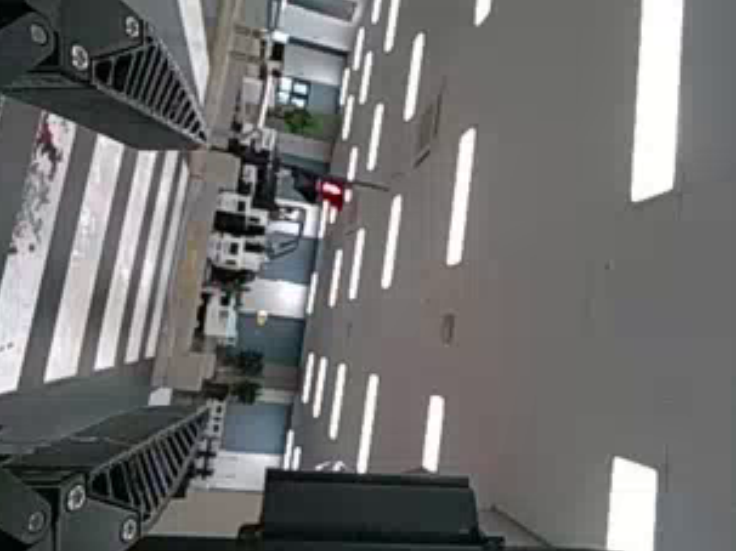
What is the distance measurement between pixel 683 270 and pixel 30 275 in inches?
112.26

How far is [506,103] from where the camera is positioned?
4.090m

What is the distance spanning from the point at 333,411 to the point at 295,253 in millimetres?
3356

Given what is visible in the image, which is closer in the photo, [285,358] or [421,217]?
[421,217]

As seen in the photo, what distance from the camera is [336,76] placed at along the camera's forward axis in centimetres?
944.3

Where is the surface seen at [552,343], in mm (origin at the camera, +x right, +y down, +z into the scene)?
(1055, 389, 2950)

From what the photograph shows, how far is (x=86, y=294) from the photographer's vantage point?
324.6cm

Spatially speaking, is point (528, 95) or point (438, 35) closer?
point (528, 95)

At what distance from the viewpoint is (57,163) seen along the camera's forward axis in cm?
254.4

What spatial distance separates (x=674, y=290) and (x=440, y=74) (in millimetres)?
4493

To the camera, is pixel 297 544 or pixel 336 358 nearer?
pixel 297 544

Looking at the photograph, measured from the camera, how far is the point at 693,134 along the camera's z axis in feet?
7.134

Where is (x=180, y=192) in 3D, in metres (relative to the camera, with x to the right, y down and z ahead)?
(-2.023, -0.899, 5.804)

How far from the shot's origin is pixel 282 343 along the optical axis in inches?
386.29

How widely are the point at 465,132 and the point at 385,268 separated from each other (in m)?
2.324

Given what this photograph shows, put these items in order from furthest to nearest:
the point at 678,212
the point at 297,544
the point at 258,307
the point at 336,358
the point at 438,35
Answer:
the point at 258,307 → the point at 336,358 → the point at 438,35 → the point at 678,212 → the point at 297,544

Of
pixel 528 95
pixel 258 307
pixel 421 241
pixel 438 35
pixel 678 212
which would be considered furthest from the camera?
pixel 258 307

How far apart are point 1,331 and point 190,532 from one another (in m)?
1.167

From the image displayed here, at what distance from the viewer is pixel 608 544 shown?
88.50 inches

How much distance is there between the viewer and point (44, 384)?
280.8 cm

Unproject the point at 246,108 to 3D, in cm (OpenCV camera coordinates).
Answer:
(-183.1, -254.9, 806.3)

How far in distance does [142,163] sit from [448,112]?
3.014 metres

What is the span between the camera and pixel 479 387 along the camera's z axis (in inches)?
147.34
